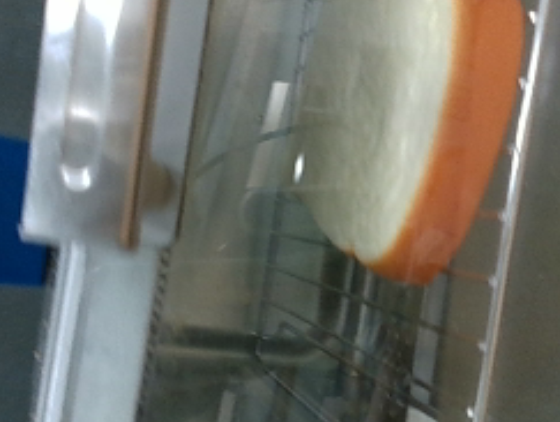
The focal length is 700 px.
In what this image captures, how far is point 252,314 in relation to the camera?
40.6 centimetres

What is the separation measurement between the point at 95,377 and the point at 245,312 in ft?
0.738

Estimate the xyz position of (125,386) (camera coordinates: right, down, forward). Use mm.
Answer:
(-40, 45, 182)

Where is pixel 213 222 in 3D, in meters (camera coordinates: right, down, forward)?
(-0.038, 0.006, 0.396)

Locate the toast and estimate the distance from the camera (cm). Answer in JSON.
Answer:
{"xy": [413, 107], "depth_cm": 20.8}

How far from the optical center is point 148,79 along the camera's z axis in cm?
13.5

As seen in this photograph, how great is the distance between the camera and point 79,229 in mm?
134

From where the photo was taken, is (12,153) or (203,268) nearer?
(12,153)

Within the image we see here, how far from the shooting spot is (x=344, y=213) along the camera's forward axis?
0.807ft

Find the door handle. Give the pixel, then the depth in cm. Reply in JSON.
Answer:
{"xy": [114, 95], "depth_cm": 13.3}

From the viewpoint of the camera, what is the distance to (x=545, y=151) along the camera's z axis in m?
0.211

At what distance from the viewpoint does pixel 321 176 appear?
27.1cm

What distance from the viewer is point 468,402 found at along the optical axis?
0.203m

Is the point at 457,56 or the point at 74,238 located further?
the point at 457,56

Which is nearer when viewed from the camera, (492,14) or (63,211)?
(63,211)

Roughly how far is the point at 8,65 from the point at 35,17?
0.038 metres

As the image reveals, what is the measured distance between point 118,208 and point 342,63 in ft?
0.499

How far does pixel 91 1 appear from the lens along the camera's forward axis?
0.430 ft

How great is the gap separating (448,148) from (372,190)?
0.117ft
